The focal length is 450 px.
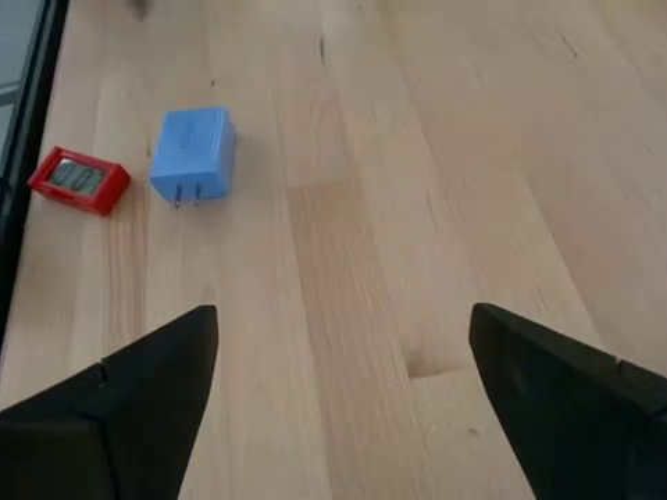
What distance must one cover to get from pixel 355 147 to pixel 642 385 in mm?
248

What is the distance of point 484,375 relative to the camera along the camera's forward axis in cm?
10.2

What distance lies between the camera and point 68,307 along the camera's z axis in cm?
27.0

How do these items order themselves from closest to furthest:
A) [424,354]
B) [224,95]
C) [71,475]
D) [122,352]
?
[71,475] → [122,352] → [424,354] → [224,95]

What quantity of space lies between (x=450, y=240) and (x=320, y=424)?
0.402 feet

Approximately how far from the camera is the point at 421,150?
29.2cm

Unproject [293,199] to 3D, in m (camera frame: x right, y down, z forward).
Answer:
(-0.025, -0.032, 0.286)

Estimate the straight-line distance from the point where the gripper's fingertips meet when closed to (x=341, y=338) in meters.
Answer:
0.135

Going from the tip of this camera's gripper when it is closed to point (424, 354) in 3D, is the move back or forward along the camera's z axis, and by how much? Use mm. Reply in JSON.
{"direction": "forward", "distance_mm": 123}

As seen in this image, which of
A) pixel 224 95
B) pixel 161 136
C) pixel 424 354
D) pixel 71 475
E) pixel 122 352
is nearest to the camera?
pixel 71 475

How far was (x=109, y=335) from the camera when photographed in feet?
0.847

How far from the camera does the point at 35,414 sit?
0.056m

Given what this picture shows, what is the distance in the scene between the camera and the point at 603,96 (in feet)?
0.963

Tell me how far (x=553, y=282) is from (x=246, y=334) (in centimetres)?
16.6

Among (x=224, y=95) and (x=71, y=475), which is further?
(x=224, y=95)

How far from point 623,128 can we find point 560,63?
0.064 meters

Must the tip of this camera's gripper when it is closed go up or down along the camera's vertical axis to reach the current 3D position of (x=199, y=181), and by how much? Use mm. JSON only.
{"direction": "up", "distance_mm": 61}

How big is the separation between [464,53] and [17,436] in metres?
0.348

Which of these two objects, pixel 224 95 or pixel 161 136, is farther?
pixel 224 95

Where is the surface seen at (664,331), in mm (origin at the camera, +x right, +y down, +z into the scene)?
(159, 39, 225)

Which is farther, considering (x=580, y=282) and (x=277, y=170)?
(x=277, y=170)

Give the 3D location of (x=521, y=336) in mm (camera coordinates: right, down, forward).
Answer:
(36, 17, 88)

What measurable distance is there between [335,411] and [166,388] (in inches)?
6.39

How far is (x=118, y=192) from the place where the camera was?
0.992 feet

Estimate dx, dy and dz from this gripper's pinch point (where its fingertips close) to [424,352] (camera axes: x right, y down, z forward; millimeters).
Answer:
(42, 34, 123)

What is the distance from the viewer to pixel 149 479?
7.0cm

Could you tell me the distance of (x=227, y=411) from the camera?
0.230 meters
